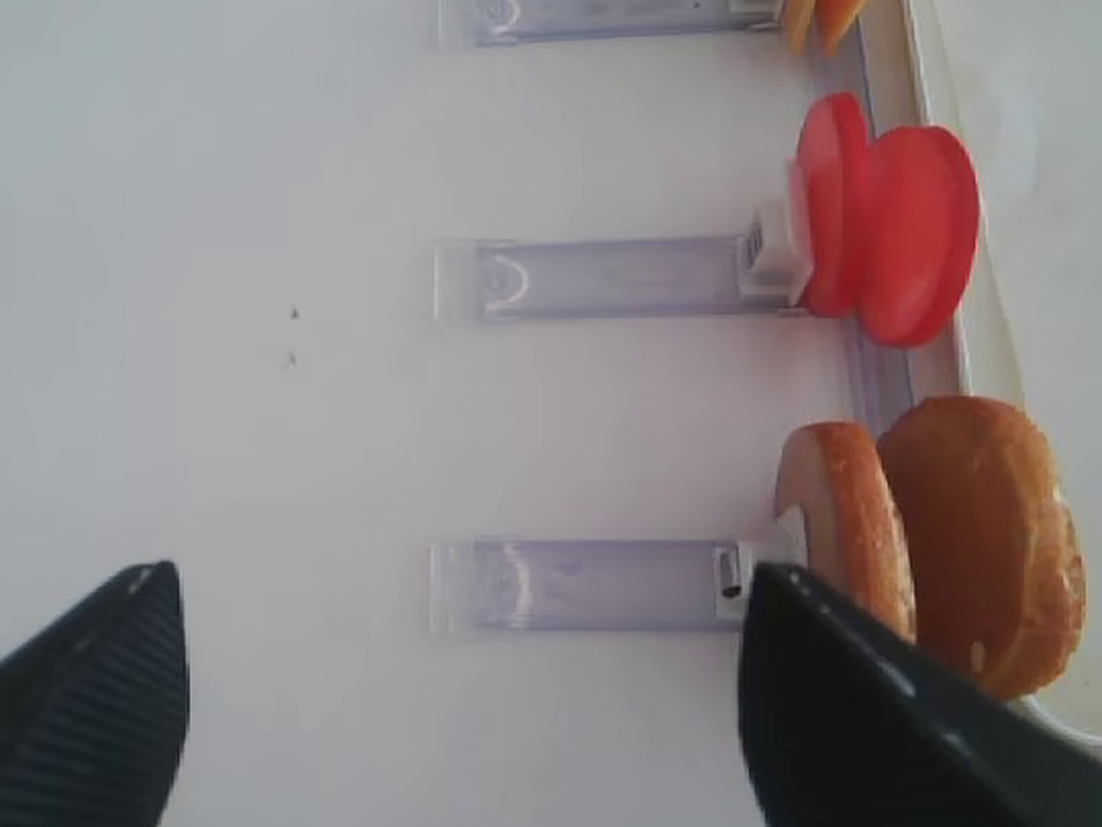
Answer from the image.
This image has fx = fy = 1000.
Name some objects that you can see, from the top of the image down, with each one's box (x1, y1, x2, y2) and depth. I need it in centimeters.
- red tomato slice: [796, 94, 869, 317], 35.3 cm
- red tomato slice: [859, 127, 957, 345], 34.7 cm
- red tomato slice: [902, 127, 980, 345], 32.9 cm
- clear plastic rail: [435, 235, 792, 325], 42.7 cm
- brown bread bun: [880, 396, 1084, 700], 29.1 cm
- brown bread bun: [775, 423, 916, 641], 28.4 cm
- clear plastic rail: [431, 539, 745, 633], 38.6 cm

